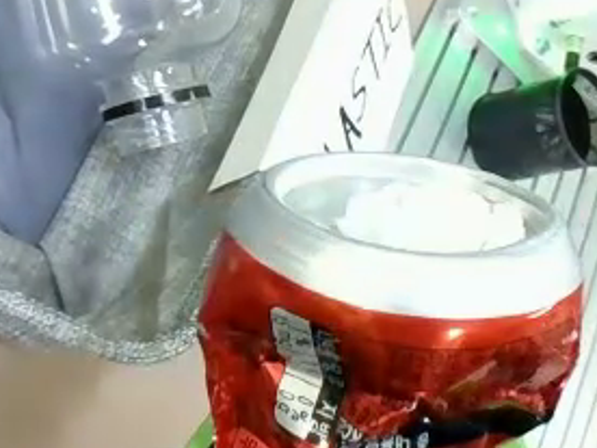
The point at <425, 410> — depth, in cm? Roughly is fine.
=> 10 cm.
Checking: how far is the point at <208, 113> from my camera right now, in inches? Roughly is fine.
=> 15 in.
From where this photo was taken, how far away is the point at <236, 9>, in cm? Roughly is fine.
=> 39 cm.
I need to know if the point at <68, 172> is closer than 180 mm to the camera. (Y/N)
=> N.
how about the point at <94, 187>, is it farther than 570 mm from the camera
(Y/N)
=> N.
